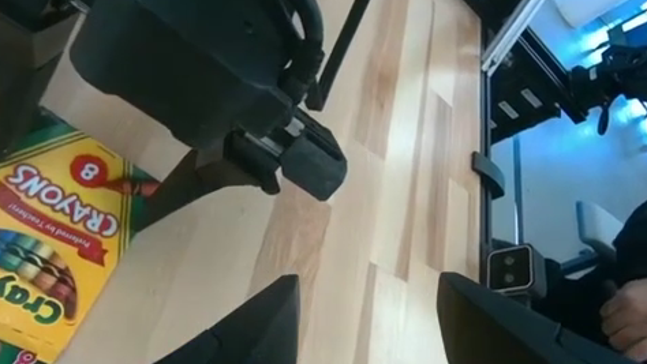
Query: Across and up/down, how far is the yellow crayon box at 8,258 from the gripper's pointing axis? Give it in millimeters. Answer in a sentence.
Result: In the end effector's frame, pointing the fingers straight at the yellow crayon box at 8,258 calls for a shift of 147 millimeters to the left and 24 millimeters down.
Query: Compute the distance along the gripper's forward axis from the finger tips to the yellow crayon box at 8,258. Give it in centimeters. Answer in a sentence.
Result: Along the gripper's pointing direction, the yellow crayon box at 8,258 lies ahead of the fingertips by 6.9 centimeters.
